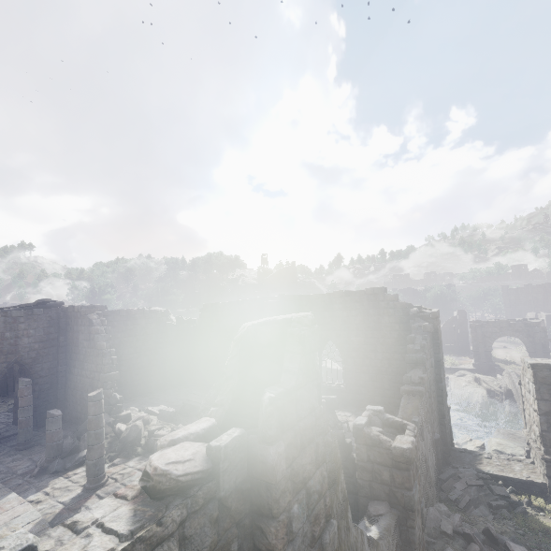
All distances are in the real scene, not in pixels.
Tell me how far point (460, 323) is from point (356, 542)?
53.4 meters

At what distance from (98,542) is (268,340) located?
2.72 metres

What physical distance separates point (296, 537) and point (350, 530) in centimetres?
248

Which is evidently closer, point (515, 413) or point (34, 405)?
point (34, 405)

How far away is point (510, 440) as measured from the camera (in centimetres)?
2162

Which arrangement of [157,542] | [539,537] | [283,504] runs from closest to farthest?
[157,542] → [283,504] → [539,537]

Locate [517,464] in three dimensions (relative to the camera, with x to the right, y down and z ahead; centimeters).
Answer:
(1129, 891, 1394)

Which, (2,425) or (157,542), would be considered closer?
(157,542)

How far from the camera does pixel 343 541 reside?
461 centimetres

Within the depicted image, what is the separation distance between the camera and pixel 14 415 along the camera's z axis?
1733cm

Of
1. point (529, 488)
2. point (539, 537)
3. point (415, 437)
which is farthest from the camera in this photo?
point (529, 488)

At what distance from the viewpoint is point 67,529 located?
214cm

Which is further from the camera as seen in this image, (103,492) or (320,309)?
(320,309)

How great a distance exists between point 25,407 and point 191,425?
16.6m

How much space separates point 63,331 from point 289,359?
2018 centimetres

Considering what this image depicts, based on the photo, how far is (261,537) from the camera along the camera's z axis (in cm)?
294

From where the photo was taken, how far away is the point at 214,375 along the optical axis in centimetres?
2423

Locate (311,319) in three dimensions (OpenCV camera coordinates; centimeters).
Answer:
(48, 63, 410)

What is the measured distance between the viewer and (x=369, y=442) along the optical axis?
7724 millimetres

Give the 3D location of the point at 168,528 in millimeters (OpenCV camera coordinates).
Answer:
(-818, 1950, 2218)

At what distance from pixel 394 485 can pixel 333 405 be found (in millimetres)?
2455

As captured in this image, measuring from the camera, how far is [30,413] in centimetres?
1443

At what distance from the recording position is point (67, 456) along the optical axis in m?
12.8
